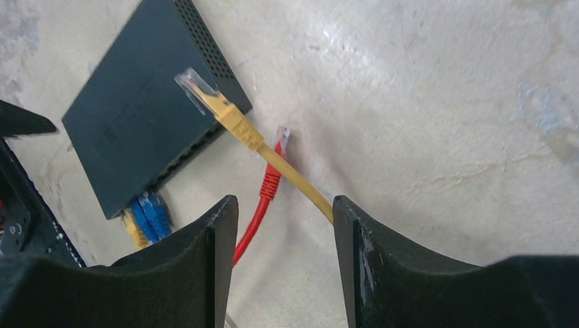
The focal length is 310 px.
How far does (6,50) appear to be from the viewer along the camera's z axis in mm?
354

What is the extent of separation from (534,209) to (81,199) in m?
0.37

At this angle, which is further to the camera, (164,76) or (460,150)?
(164,76)

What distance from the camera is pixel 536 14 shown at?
13.1 centimetres

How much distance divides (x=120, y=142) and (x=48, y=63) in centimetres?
16.8

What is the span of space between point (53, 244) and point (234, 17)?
1.089 ft

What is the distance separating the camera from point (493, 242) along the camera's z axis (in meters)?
0.15

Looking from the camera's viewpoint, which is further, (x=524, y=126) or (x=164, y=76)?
(x=164, y=76)

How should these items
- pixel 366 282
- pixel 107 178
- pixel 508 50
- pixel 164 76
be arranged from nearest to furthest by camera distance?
pixel 366 282 → pixel 508 50 → pixel 164 76 → pixel 107 178

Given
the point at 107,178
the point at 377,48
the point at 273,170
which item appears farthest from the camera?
the point at 107,178

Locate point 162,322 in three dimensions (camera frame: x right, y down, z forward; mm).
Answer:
(-25, 31, 61)

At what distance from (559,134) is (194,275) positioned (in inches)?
6.06

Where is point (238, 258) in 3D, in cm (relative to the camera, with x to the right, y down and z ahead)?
(-3.3, 6.2, 20.5)

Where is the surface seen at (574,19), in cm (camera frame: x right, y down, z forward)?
(11.5, -5.8, 12.6)

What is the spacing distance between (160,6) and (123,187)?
133 mm

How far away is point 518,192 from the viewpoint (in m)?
0.14

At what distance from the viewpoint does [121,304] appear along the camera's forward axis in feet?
0.16

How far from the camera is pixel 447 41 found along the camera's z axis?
5.82 inches

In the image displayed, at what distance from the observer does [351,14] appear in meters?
0.17

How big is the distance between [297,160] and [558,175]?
126 mm

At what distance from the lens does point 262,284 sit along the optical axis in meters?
0.22

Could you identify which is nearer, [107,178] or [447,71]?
[447,71]

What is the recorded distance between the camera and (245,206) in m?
0.22
